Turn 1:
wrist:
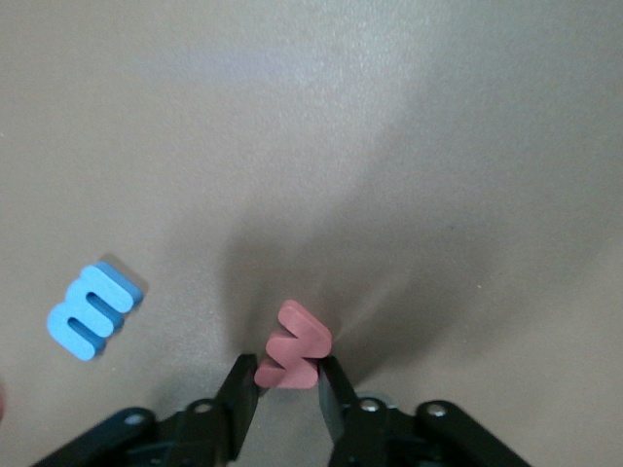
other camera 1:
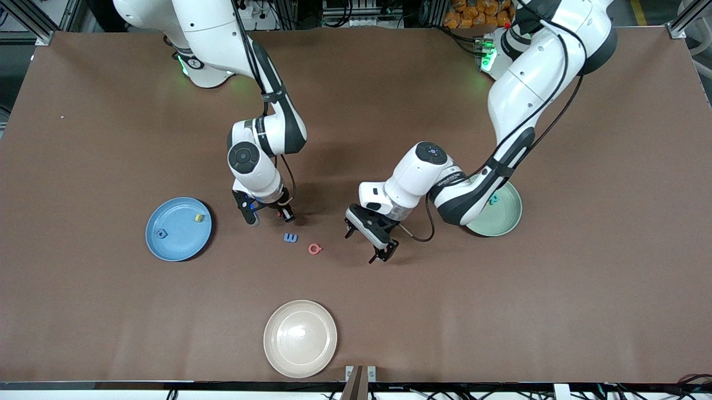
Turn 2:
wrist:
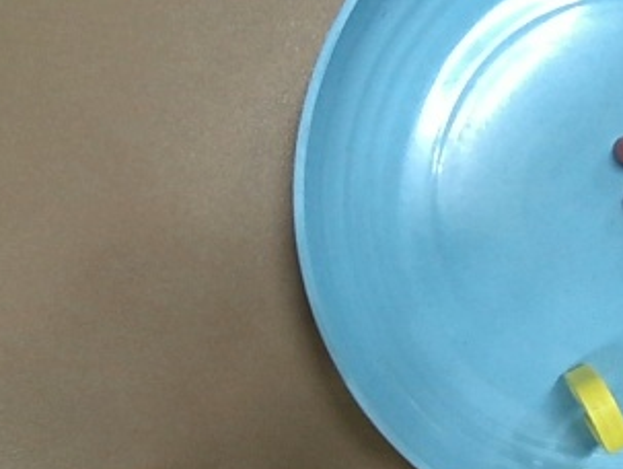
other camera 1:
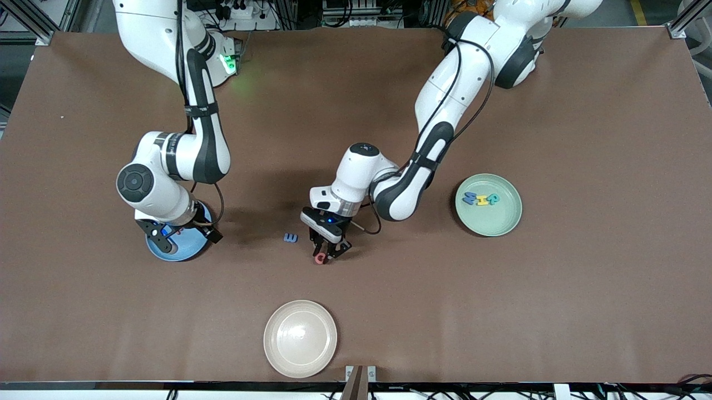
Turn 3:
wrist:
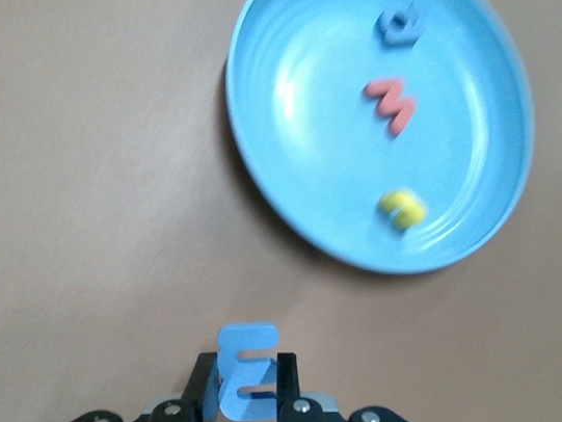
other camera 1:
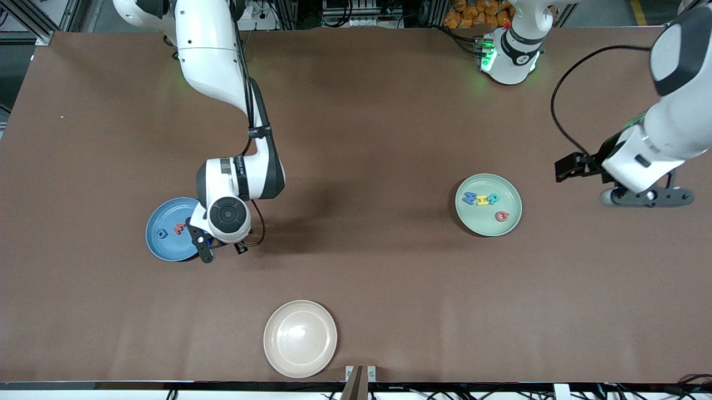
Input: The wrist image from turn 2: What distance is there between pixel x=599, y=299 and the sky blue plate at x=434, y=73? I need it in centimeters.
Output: 8.3
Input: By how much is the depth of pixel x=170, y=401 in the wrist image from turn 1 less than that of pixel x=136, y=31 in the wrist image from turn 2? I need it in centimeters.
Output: 7.2
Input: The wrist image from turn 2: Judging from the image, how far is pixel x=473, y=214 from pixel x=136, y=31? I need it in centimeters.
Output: 11.0
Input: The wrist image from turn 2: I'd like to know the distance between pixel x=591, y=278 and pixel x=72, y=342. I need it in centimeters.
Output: 15.5
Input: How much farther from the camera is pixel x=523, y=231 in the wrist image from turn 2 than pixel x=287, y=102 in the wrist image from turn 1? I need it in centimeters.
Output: 9.2
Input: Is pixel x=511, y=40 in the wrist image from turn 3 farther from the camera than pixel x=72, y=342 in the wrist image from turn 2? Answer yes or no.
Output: yes
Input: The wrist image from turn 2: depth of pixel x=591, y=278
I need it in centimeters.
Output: 23.2
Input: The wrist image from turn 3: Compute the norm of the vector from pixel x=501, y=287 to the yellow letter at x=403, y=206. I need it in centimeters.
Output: 10.4
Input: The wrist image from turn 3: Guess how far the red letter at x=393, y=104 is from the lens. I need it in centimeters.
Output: 25.2
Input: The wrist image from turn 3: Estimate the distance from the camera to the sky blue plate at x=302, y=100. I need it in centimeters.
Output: 24.2
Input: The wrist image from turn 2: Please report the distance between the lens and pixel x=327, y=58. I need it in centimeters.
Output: 20.7
